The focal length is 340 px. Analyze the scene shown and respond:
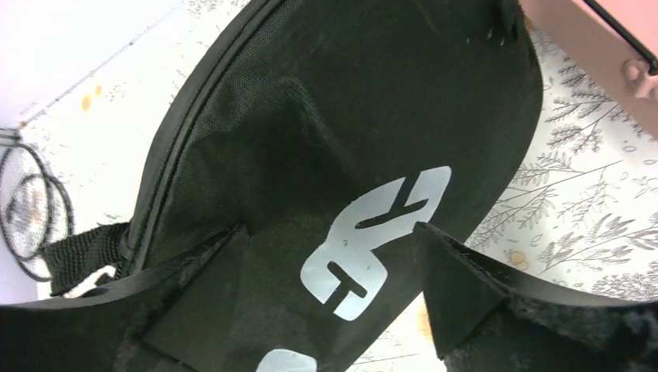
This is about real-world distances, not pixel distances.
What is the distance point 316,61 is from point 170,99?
44.2 cm

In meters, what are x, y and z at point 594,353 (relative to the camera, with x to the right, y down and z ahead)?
(0.039, 0.024, 0.048)

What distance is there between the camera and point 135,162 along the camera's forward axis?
520mm

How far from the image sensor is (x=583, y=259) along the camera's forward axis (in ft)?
0.848

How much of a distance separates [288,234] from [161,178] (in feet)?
0.199

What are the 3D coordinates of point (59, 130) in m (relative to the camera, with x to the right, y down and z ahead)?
(-0.501, -0.103, 0.628)

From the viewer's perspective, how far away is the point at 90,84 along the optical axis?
586 mm

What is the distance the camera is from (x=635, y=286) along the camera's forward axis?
0.244m

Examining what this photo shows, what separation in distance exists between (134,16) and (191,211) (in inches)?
20.85

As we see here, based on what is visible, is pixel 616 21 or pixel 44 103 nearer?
pixel 616 21

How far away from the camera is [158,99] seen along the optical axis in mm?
499

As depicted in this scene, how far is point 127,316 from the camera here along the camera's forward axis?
0.061m

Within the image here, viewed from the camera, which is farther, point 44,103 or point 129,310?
point 44,103

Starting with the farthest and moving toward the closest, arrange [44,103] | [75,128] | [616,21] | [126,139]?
[44,103] → [75,128] → [126,139] → [616,21]

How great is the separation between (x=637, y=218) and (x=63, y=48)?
2.466ft

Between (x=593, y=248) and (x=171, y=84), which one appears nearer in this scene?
(x=593, y=248)

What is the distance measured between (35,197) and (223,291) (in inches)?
29.90

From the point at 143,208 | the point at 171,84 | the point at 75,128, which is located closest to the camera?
the point at 143,208

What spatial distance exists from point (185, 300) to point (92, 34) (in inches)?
24.05

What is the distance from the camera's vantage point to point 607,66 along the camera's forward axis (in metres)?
0.150

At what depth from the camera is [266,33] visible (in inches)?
4.07

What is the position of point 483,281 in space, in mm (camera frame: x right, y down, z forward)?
(37, 23, 81)

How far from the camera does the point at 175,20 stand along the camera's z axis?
49.0 centimetres
